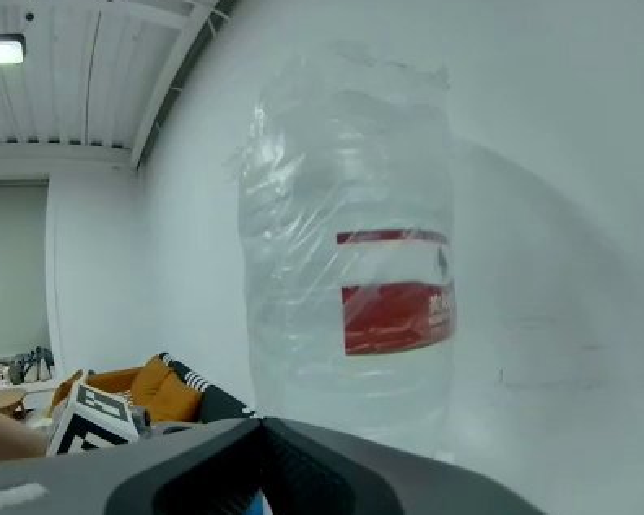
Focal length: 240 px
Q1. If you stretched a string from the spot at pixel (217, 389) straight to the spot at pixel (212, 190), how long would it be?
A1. 0.99 m

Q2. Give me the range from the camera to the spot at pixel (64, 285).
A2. I'd say 1.57 m.

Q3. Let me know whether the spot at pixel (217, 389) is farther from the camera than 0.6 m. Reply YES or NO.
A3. YES

